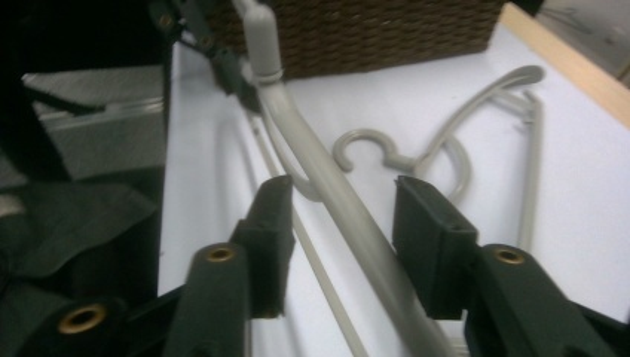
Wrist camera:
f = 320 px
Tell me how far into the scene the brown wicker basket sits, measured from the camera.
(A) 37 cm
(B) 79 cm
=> A
